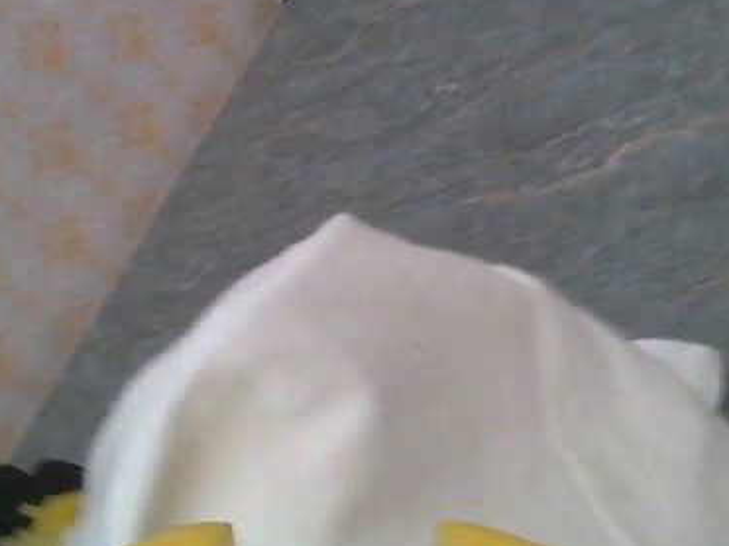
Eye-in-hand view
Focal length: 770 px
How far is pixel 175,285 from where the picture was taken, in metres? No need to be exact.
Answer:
Somewhere near 0.66 metres.
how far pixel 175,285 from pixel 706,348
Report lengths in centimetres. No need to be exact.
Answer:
It's about 45 centimetres.
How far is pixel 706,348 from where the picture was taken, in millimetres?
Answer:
The camera is 343 millimetres from pixel 706,348.
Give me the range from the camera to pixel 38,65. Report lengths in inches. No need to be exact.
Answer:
Pixel 38,65 sits about 29 inches away.
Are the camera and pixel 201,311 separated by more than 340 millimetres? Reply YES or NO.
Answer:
YES.
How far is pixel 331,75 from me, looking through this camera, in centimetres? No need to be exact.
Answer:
It's 69 centimetres away.
